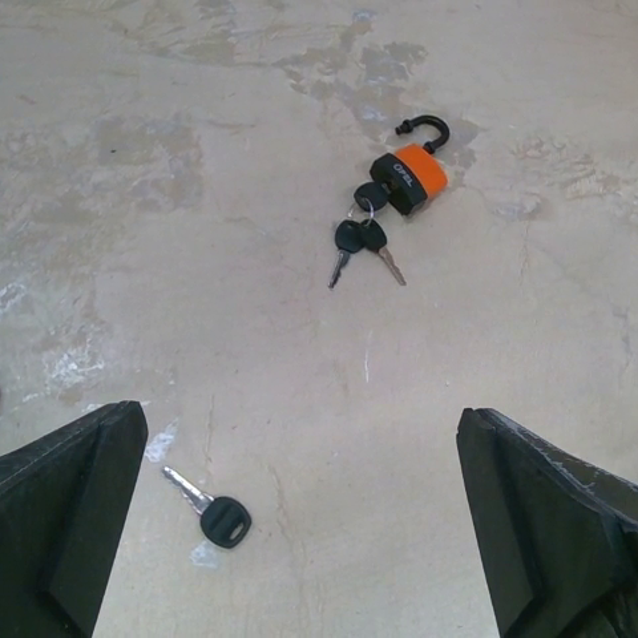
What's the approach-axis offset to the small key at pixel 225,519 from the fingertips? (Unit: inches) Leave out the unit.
2.3
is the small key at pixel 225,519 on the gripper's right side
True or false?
false
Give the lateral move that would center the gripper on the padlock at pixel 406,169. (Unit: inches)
right 2.5
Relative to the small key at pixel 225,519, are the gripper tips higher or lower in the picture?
higher
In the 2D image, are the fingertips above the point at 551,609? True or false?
true
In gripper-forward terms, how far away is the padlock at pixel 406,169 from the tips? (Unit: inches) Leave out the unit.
11.0
